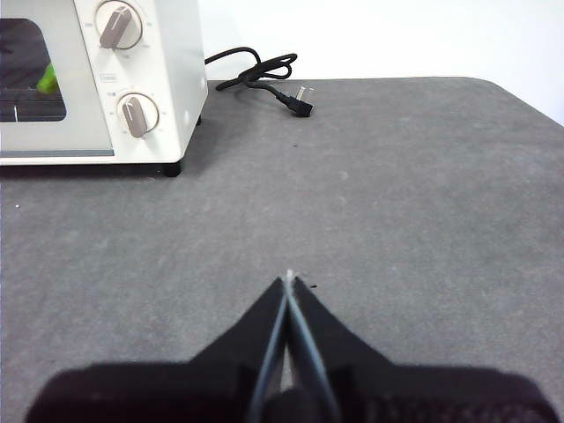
<question>Check which of pixel x=416, y=249 and pixel x=318, y=124 is farther from the camera.</question>
<answer>pixel x=318, y=124</answer>
<question>Check which of pixel x=227, y=233 and pixel x=98, y=168 is farther from the camera.</question>
<answer>pixel x=98, y=168</answer>
<question>Check which of pixel x=478, y=257 and pixel x=16, y=382 is farther from the camera.</question>
<answer>pixel x=478, y=257</answer>
<question>Depth reading at pixel x=526, y=18?</question>
<answer>68.7 cm</answer>
